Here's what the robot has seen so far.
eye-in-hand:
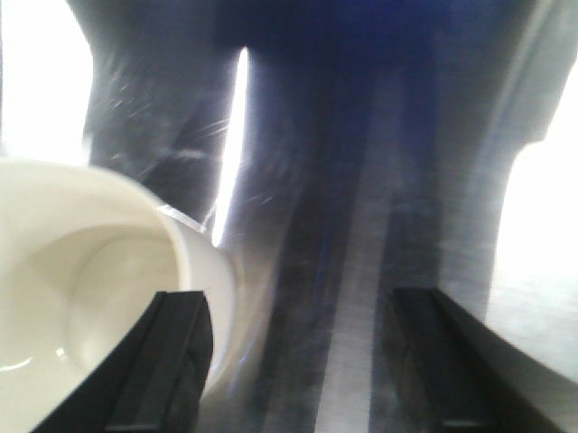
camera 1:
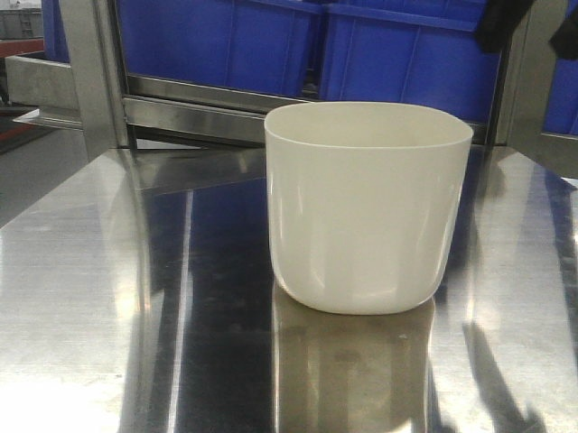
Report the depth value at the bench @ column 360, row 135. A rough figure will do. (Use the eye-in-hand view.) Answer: 29 centimetres
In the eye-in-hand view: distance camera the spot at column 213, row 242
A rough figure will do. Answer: 29 centimetres
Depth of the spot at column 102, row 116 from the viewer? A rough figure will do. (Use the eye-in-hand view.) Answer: 31 centimetres
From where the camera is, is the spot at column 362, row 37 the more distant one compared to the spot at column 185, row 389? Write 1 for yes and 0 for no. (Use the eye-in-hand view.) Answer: 1
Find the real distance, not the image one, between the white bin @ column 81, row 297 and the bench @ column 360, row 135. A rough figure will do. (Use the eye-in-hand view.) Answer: 21 centimetres
